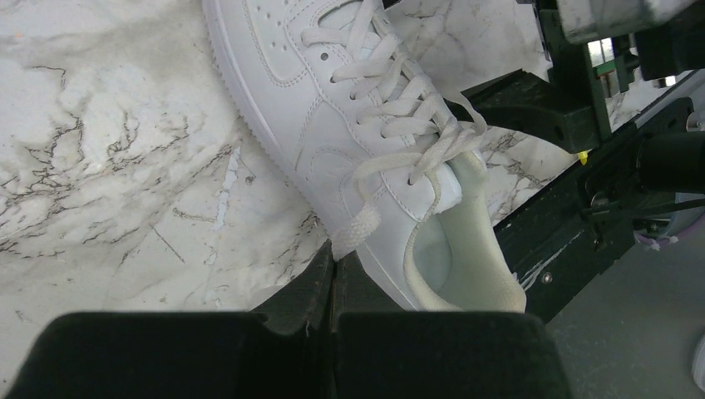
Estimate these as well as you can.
Estimate the distance that separates the spot at pixel <599, 273> and the spot at pixel <193, 214>. In inches, please. A rough figure will do.
Answer:
about 16 in
Estimate the distance that separates the spot at pixel <346, 63> and the spot at pixel <179, 342>. In inches, please. A rough figure will do.
Answer:
about 7 in
Estimate the distance that separates the spot at pixel <606, 270> and the spot at pixel <255, 268>. In inches, please. A rough figure will do.
Answer:
about 15 in
